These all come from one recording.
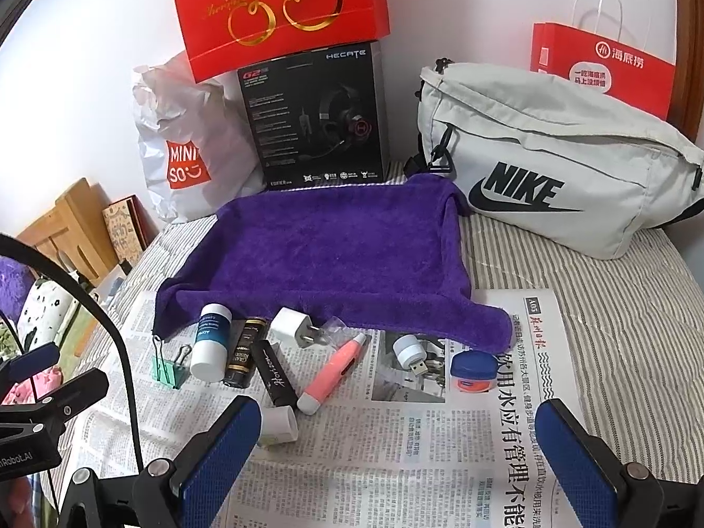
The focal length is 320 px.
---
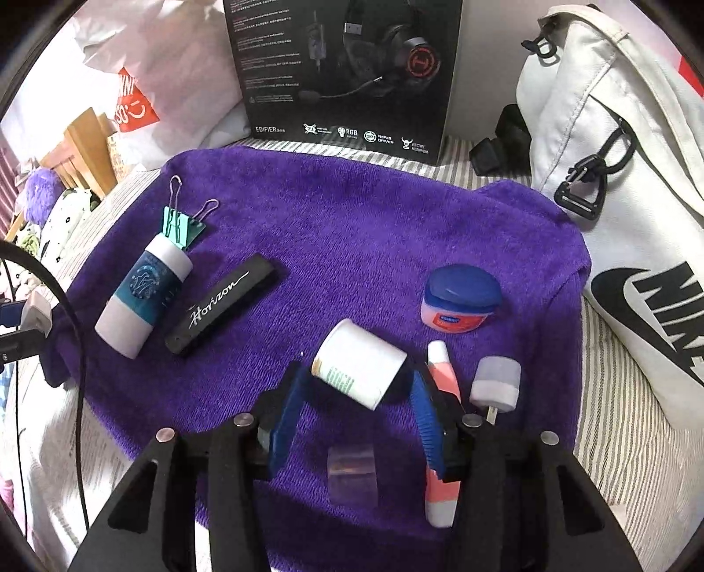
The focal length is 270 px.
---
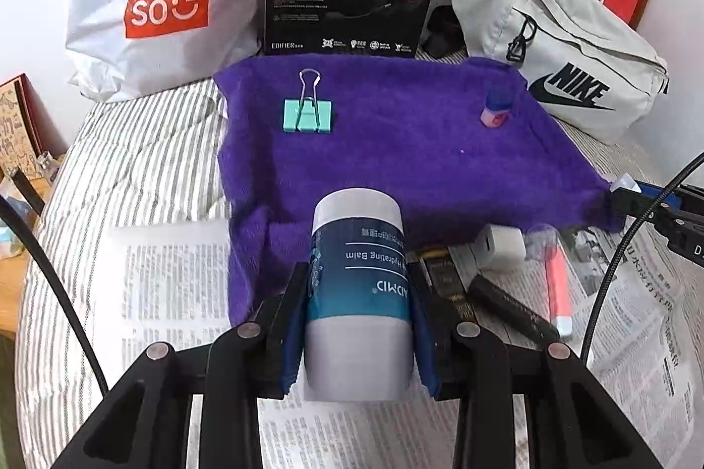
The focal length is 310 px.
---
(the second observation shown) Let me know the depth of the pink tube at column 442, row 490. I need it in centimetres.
Around 8.8 cm
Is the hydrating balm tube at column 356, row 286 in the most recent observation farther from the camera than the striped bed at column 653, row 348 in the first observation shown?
Nope
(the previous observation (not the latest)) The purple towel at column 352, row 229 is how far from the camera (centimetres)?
Around 17.3 cm
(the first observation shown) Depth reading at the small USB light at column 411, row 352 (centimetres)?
Around 26.0 cm
